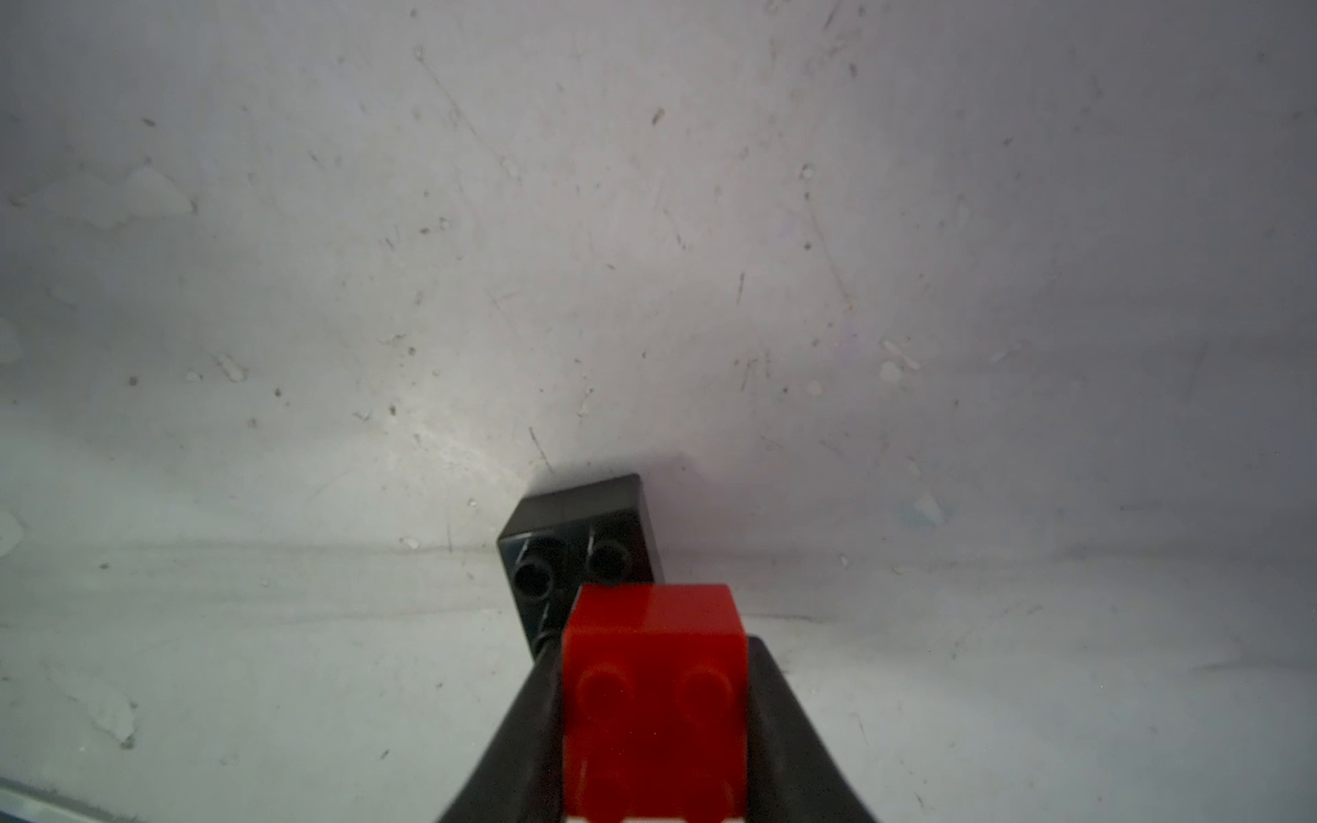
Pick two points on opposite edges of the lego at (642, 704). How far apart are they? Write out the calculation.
True size ≈ 3.1 cm
Endpoints: (564, 704), (745, 704)
Size in the image = 745 − 564 = 181 px
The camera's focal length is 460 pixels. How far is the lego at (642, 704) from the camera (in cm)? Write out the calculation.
Depth = focal length × true size ÷ size in the image = 460 × 3.1 ÷ 181 = 7.9 cm
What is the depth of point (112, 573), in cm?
12.1
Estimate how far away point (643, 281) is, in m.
0.11
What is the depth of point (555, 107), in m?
0.10
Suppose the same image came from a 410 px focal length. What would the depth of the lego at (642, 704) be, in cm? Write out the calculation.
Depth = focal length × true size ÷ size in the image = 410 × 3.1 ÷ 181 = 7.0 cm
